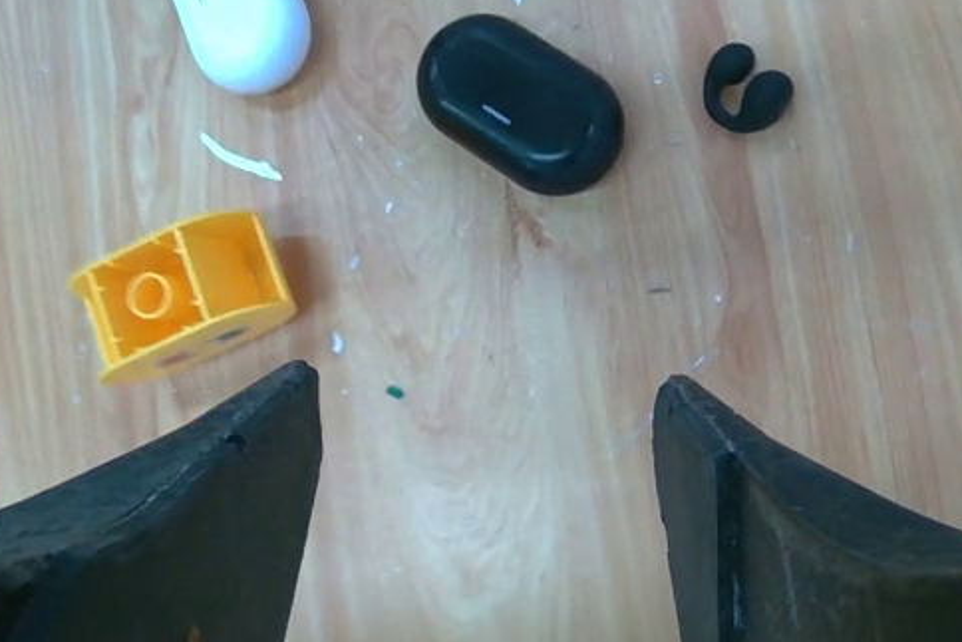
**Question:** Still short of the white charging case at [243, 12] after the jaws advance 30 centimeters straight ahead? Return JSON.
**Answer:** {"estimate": false}

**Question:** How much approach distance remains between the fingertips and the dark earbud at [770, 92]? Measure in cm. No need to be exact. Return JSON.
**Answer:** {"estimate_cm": 12}

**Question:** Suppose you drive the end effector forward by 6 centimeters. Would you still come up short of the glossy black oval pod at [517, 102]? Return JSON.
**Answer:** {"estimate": true}

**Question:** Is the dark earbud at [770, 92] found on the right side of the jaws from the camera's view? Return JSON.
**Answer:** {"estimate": true}

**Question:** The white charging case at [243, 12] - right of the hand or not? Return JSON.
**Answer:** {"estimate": false}

